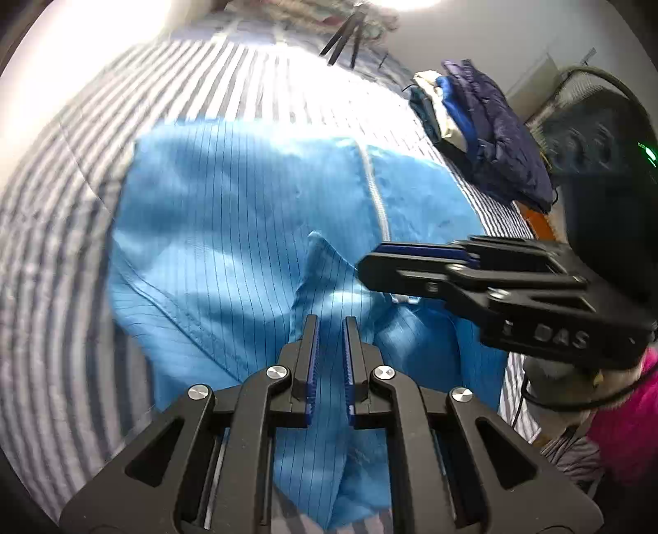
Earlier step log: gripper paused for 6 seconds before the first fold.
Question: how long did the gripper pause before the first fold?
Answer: It paused for 6 seconds.

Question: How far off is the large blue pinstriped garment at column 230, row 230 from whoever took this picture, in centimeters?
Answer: It's 15.0 centimetres away.

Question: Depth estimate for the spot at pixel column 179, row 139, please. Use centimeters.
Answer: The camera is 15.2 centimetres from the spot at pixel column 179, row 139.

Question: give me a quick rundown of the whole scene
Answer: A light blue pinstriped cloth item is spread on a bed with a striped cover, and black gripper jaws reach in over it from the bottom. A second black gripper comes in from the right. Some folded clothes are piled at the upper right, and a small tripod stands at the top.

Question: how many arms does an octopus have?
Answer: An octopus has eight arms.

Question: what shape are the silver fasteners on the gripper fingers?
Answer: They look round, like small circular screw heads.

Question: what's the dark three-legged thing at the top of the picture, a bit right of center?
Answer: a small tripod

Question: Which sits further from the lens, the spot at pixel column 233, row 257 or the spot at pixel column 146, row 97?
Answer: The more distant is the spot at pixel column 146, row 97.

